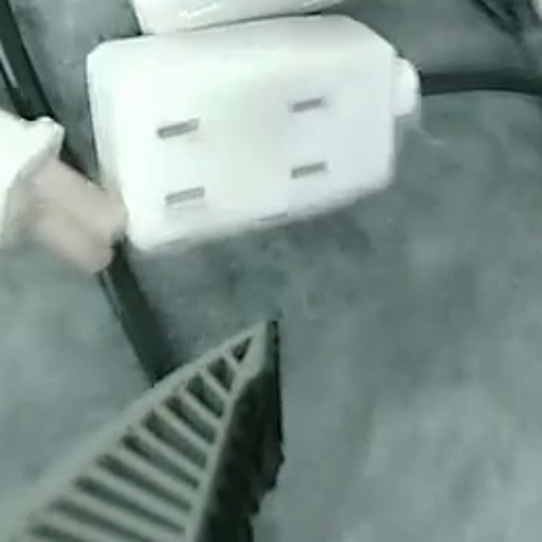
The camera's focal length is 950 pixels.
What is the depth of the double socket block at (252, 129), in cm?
14.9
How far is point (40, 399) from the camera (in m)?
0.153
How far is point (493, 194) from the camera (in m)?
0.169
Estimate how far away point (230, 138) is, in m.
0.144
